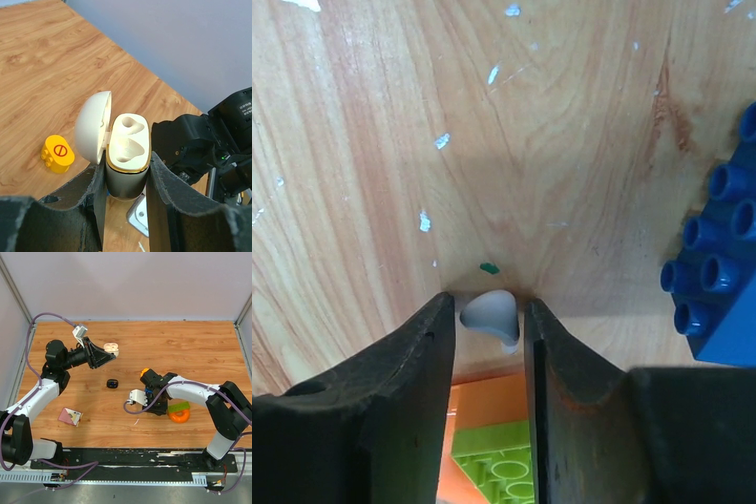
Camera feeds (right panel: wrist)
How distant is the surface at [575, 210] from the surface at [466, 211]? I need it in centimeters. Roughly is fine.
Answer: 3 centimeters
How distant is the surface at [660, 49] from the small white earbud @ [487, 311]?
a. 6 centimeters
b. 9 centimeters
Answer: b
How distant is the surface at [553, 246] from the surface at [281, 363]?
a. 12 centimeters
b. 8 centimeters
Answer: a
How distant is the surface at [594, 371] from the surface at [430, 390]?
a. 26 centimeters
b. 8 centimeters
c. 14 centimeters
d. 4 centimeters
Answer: d
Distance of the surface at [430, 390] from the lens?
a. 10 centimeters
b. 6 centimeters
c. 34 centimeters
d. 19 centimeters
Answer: a
